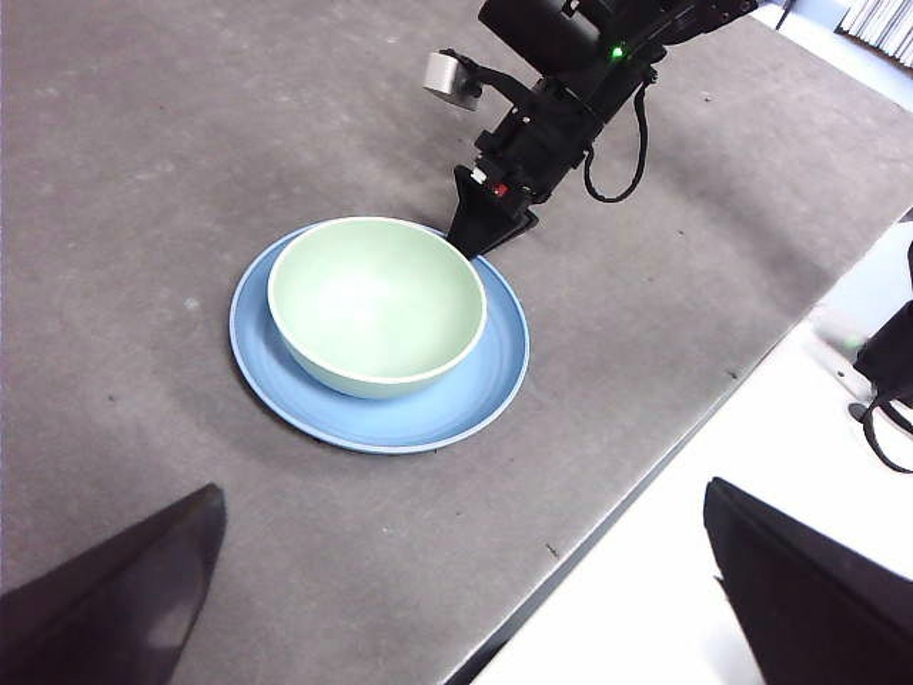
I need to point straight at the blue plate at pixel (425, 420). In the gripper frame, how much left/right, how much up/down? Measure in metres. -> 0.028 left; 0.122 down
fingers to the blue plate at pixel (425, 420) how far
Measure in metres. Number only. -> 0.296
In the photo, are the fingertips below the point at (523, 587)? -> no
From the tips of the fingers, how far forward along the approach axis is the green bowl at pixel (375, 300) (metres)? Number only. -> 0.339
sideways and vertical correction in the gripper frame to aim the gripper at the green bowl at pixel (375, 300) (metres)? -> 0.067 left; 0.062 down
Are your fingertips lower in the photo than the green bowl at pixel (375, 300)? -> yes
